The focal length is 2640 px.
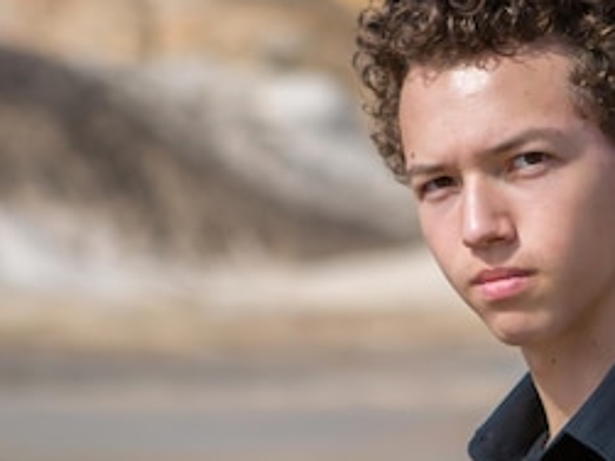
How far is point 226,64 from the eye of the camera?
4576 cm

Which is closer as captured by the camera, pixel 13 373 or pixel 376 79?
pixel 376 79

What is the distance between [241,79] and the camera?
4373cm

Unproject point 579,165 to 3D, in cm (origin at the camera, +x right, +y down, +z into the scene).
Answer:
(21, -5, 204)

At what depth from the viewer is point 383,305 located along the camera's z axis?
1188 inches

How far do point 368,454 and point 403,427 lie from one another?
5.64 feet

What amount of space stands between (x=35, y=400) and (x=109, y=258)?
12023 mm

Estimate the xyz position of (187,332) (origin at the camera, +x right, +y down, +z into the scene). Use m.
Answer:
(-1.27, 1.07, 27.99)

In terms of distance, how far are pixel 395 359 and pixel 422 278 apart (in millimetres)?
6322

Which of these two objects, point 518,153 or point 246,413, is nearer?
point 518,153

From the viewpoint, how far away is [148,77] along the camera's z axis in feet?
141

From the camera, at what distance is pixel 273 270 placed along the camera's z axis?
3427 centimetres

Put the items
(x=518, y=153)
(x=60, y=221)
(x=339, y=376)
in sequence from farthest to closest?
(x=60, y=221) → (x=339, y=376) → (x=518, y=153)

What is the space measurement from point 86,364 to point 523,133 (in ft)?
74.0

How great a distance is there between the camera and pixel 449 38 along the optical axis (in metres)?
2.05

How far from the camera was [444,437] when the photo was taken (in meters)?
18.2

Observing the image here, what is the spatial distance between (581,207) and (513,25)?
0.15 meters

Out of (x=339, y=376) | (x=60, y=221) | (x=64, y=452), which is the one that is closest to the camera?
(x=64, y=452)

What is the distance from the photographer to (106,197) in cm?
3480

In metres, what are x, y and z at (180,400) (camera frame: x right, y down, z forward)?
(-1.03, 1.38, 21.50)

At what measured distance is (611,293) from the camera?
6.77 ft

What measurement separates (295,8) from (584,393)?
49.0 meters
